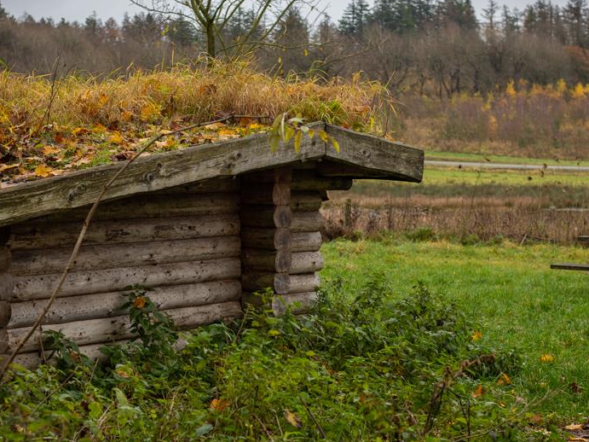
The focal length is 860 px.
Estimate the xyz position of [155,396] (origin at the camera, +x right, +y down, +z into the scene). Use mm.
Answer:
(-952, 1200, 5879)

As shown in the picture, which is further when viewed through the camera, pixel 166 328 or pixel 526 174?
pixel 526 174

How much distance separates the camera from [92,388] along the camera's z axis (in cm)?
542

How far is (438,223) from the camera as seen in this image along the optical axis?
2104cm

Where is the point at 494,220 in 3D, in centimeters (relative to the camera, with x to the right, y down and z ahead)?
(485, -1, 2087)

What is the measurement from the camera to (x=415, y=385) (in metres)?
6.34

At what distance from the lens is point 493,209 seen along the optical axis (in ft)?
74.4

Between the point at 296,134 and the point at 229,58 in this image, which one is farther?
the point at 229,58

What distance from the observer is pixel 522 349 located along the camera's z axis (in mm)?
9250

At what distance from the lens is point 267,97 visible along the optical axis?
27.3 ft

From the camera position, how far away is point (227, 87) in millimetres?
8413

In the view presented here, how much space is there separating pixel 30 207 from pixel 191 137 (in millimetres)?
2145

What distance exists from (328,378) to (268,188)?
127 inches

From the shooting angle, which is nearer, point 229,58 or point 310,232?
point 310,232

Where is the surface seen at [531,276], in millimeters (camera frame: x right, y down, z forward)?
(4100, 952, 14893)

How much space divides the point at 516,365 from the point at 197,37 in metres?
6.91

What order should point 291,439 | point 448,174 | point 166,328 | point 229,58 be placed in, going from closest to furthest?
point 291,439, point 166,328, point 229,58, point 448,174

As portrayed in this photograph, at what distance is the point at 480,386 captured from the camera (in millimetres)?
6382

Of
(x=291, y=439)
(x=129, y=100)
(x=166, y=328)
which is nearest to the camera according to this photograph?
(x=291, y=439)

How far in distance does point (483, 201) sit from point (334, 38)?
46.0 feet

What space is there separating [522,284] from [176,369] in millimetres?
8953

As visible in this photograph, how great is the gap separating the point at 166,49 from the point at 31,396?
421 inches

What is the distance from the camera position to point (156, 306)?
7009 millimetres
